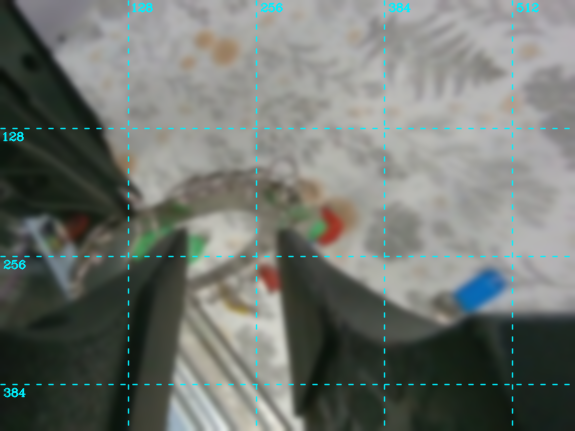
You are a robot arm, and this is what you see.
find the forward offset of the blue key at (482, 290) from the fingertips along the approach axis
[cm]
10.3 centimetres
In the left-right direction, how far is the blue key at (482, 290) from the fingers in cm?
22.5 centimetres right
